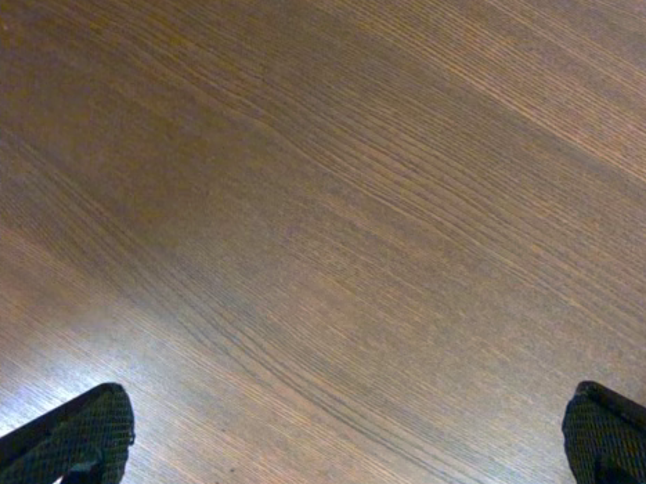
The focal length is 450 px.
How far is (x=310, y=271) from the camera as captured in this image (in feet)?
1.156

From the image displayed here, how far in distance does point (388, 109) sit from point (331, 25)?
0.079 m

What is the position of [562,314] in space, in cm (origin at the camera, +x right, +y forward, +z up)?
(17.7, 31.9, -5.4)

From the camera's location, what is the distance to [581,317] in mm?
317

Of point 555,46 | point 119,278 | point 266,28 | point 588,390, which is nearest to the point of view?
point 588,390

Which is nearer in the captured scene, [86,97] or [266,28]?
[266,28]

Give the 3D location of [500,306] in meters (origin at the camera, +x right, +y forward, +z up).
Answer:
(0.133, 0.327, -0.048)

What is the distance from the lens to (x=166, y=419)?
1.231 ft

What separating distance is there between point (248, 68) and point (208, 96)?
0.039 metres

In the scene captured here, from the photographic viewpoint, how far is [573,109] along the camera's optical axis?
316mm

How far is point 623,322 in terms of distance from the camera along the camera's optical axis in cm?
31.1

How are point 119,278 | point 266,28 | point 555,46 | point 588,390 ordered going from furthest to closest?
point 119,278, point 266,28, point 555,46, point 588,390

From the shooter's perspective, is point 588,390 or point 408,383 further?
point 408,383

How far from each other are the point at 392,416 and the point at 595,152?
250 millimetres

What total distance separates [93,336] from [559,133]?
0.403 meters

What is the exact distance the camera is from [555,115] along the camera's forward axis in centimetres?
31.8

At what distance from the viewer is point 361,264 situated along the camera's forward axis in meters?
0.345

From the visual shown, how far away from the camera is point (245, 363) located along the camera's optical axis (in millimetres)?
362

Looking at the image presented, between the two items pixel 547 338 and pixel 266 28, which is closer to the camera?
pixel 547 338

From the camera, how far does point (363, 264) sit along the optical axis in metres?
0.345

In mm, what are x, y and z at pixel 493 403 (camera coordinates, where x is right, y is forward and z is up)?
(129, 329, -122)

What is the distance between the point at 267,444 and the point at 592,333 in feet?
0.867

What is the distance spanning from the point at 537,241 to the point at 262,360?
0.231m
